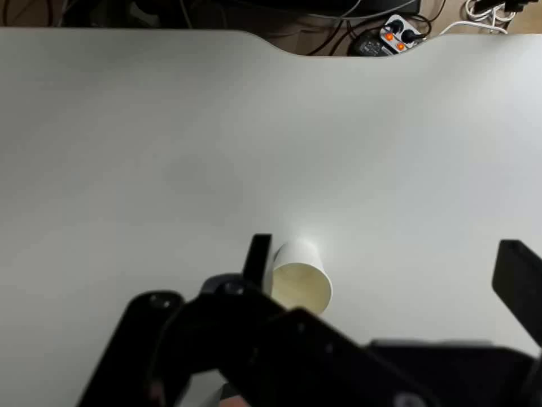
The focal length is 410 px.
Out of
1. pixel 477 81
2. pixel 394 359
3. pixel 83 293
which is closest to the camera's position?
pixel 394 359

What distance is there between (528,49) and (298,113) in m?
0.31

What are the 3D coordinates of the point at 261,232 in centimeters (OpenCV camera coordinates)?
(-1.3, 4.2, 61.2)

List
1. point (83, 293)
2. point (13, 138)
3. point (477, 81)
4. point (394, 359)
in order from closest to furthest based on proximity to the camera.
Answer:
point (394, 359)
point (477, 81)
point (13, 138)
point (83, 293)

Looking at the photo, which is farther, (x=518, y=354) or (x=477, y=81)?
(x=477, y=81)

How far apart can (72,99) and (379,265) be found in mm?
486

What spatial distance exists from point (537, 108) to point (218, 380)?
636mm

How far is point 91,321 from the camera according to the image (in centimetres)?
68.0

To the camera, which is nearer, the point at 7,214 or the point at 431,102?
the point at 431,102

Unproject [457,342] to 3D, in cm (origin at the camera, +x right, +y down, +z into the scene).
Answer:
(30.1, 22.6, 64.7)

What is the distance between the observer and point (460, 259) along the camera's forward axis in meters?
0.60

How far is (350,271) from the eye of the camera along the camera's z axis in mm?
622

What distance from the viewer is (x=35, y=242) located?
2.113 feet

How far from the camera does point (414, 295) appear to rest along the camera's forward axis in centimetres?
62.7

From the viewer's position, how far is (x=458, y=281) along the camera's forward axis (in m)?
0.61

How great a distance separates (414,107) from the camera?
543 mm

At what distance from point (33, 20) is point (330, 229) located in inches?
50.19

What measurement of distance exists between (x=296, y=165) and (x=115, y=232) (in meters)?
0.28

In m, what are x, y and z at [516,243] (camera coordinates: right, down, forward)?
(0.086, 0.014, 0.139)

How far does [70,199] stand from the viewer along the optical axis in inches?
24.37

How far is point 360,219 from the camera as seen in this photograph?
0.60 meters

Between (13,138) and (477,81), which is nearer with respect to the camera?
(477,81)

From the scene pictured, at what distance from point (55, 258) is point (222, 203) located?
0.881 feet
